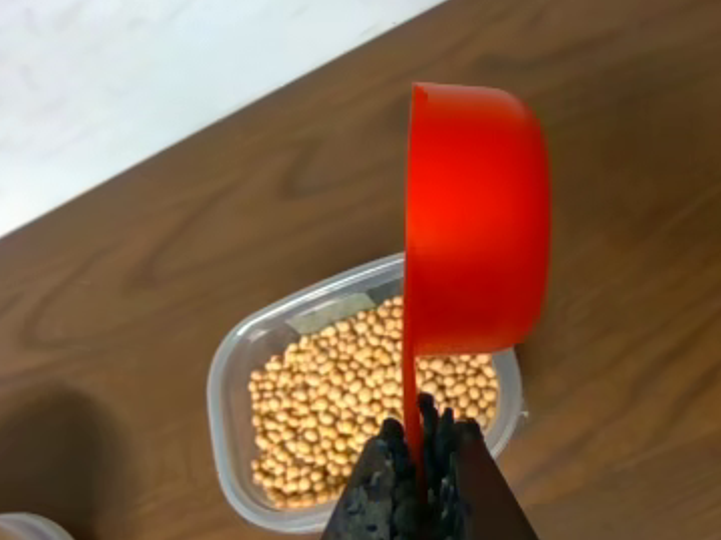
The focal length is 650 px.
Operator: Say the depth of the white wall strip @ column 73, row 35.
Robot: 43.5 cm
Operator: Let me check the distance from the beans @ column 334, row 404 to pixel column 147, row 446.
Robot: 16.8 cm
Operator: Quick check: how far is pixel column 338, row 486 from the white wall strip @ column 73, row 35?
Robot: 33.3 cm
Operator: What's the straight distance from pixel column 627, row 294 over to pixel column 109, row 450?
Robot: 35.4 cm
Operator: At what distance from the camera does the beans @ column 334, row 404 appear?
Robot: 35.0 cm
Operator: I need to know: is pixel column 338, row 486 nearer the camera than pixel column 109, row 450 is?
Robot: Yes
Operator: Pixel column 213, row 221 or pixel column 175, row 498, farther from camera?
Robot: Pixel column 213, row 221
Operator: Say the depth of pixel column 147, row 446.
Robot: 44.8 cm
